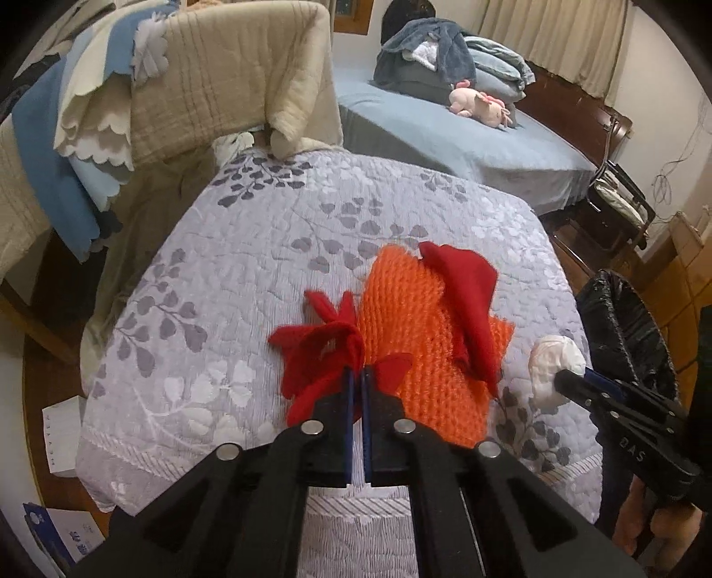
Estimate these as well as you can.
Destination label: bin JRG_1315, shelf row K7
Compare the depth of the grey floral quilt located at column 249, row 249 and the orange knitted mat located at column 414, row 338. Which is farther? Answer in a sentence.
Between the grey floral quilt located at column 249, row 249 and the orange knitted mat located at column 414, row 338, the more distant from the lens is the grey floral quilt.

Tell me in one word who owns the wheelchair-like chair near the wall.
Unknown

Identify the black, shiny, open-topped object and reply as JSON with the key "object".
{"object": "trash bin with a black liner"}

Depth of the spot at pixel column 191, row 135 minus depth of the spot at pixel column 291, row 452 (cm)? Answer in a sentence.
From the camera, the spot at pixel column 191, row 135 is more distant than the spot at pixel column 291, row 452 by 28.1 centimetres.

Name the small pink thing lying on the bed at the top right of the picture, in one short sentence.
It is a pink plush toy.

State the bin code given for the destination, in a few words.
Bin JRG_1315

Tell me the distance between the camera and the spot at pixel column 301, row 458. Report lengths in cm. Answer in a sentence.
The spot at pixel column 301, row 458 is at a depth of 6.5 centimetres.

